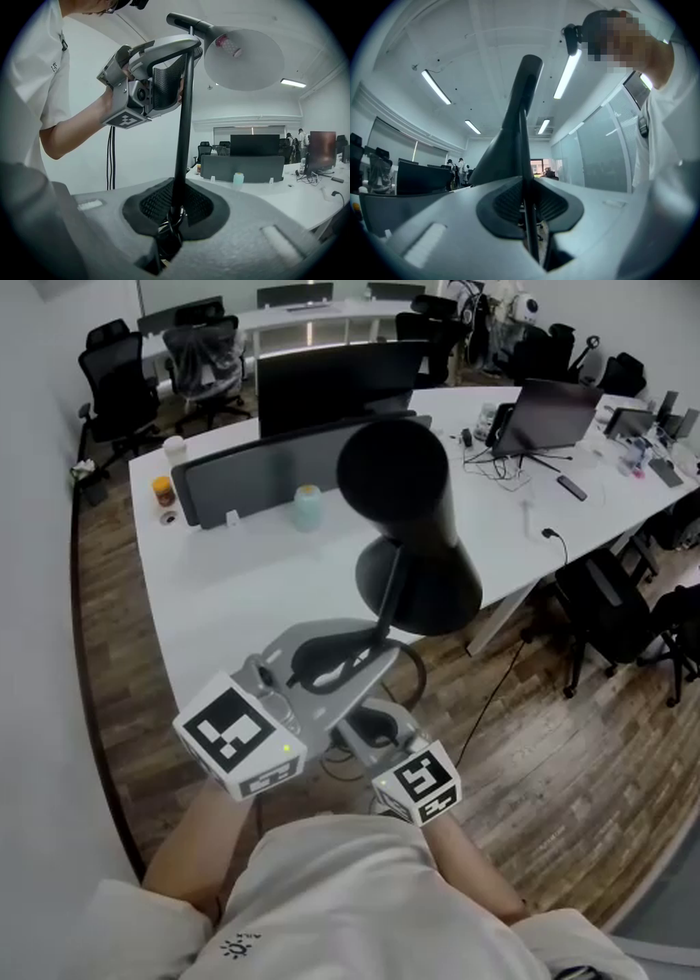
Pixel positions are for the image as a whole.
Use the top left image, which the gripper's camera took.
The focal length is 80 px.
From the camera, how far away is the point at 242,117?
9.103 ft

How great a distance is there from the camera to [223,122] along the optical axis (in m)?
3.279

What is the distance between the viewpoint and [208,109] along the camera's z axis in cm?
339.2

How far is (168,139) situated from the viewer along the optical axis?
1956 millimetres

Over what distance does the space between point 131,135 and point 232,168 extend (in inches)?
53.32

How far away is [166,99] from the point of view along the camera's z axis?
0.423 feet

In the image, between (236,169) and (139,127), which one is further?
(139,127)

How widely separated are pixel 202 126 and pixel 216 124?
656 mm

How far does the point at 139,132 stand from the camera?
4.229 feet

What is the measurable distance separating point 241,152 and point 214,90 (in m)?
3.240

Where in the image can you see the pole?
(183, 126)

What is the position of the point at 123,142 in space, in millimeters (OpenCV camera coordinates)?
(-738, 66, 1064)

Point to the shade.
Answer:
(242,57)

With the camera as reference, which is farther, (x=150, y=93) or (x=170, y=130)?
(x=170, y=130)

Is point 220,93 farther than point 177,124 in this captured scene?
Yes

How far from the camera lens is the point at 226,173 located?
2.276ft

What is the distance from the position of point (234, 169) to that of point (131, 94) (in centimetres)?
91.1

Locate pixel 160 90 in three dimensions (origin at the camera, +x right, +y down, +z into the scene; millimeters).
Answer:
(-26, -77, 123)

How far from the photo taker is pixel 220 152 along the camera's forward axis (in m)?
2.327
